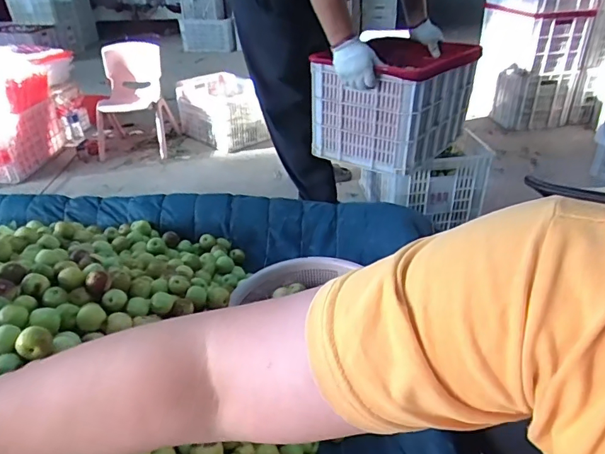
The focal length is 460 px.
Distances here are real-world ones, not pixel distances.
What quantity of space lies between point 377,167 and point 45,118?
5.225 ft

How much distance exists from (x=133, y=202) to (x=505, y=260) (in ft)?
2.773

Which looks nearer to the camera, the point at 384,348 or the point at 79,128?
the point at 384,348

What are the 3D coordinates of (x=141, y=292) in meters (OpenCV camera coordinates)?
(-0.221, 0.090, 0.634)

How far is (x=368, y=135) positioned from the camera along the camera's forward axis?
1336 millimetres

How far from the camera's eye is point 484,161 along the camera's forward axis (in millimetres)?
1495

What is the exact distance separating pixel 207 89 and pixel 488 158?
1474mm

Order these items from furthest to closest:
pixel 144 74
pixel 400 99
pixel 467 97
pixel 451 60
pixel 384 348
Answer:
pixel 144 74 → pixel 467 97 → pixel 451 60 → pixel 400 99 → pixel 384 348

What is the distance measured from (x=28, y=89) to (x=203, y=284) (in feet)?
6.015

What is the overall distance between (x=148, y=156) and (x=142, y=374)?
6.507 feet

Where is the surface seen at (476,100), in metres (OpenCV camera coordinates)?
(0.955, -0.692, 2.534)

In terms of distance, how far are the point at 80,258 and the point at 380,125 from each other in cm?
90.6

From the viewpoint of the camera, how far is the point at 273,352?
0.904 ft

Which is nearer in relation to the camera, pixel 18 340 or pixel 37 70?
pixel 18 340

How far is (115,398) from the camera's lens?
0.931ft

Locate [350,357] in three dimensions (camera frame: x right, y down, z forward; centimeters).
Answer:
(2.6, 7.1, 25.2)

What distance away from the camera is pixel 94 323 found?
21.45 inches

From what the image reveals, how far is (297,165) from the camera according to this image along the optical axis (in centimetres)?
159.3

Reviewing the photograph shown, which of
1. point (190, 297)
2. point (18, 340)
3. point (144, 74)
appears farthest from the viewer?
point (144, 74)

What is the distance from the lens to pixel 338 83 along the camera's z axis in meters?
1.290

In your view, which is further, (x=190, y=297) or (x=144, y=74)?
(x=144, y=74)

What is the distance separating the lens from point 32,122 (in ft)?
6.588

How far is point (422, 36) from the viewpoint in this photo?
5.329ft
